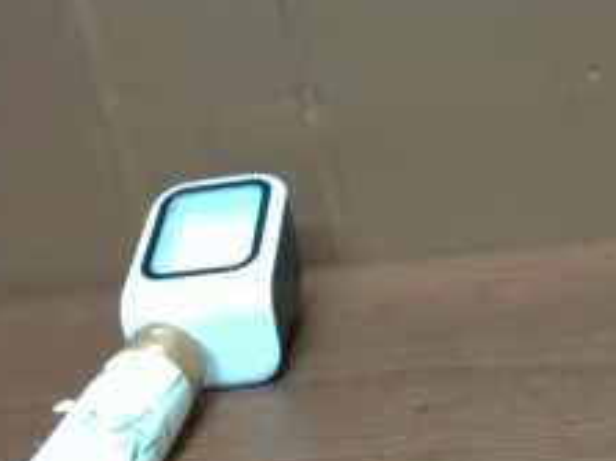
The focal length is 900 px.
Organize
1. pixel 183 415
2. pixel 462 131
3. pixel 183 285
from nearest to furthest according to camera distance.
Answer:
1. pixel 183 415
2. pixel 183 285
3. pixel 462 131

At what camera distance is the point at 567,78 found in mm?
578

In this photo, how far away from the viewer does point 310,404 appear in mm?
494

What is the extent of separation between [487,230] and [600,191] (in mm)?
84

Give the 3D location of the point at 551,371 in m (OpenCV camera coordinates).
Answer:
(0.132, 0.076, 0.468)

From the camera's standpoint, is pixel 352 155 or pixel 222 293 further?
pixel 352 155

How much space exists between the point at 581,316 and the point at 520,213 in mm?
123

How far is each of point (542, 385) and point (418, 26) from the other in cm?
25.8

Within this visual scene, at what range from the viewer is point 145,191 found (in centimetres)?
69.1

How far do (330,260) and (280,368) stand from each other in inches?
5.93

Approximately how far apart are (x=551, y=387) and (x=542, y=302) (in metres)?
0.097

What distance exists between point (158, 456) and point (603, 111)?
0.353 metres

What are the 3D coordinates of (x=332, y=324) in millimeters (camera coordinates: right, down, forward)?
(18, 61, 580)

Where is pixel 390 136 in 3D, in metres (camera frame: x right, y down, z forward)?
(0.059, -0.065, 0.625)

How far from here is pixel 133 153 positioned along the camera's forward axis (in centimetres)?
68.1

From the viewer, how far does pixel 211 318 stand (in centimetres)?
51.3

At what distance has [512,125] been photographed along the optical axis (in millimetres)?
600

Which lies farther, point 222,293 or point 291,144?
point 291,144

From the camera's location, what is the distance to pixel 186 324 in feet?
1.696

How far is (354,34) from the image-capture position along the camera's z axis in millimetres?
606

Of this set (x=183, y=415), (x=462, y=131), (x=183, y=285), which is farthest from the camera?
(x=462, y=131)

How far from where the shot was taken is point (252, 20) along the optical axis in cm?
62.1

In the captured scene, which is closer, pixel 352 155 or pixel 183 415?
pixel 183 415
